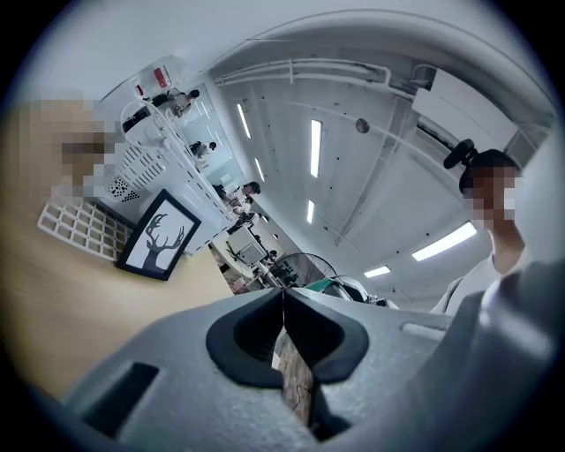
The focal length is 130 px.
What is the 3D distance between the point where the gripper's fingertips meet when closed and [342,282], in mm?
139

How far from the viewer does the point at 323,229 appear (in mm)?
5572

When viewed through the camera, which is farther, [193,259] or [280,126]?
[280,126]

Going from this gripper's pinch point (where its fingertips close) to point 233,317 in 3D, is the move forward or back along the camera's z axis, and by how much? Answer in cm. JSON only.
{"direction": "back", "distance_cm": 4.5}

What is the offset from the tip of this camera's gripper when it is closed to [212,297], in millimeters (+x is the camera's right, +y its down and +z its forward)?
(-289, 246, 345)

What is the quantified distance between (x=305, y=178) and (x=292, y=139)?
1.444 m

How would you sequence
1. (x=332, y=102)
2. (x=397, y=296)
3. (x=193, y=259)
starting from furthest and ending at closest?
(x=397, y=296) > (x=332, y=102) > (x=193, y=259)

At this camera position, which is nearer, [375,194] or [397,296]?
[375,194]

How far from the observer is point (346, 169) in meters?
2.994

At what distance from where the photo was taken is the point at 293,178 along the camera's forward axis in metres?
5.303

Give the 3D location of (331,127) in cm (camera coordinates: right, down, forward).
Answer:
(110.6, -215.5, 255.0)

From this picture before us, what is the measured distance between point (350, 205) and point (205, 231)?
12.688 feet

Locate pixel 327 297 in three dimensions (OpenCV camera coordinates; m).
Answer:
(0.032, 0.053, 0.084)

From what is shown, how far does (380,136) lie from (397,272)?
3640mm

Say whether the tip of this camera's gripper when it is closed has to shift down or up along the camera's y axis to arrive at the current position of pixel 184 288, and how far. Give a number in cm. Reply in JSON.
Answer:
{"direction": "down", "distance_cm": 16.0}

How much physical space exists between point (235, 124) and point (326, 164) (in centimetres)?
409.1

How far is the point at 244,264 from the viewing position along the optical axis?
145.9cm

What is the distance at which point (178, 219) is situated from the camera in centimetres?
29.7

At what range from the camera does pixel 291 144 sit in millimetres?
4052

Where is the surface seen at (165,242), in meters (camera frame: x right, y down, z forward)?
(-0.298, 0.051, 0.273)

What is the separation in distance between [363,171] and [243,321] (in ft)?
11.021

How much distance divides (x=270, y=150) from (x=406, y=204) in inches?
204.28

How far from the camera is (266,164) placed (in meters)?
6.106

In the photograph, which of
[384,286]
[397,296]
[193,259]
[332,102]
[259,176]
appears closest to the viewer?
[193,259]

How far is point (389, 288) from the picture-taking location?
11.984ft

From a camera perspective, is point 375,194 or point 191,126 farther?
point 191,126

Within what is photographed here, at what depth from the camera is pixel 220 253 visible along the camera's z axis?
0.985 meters
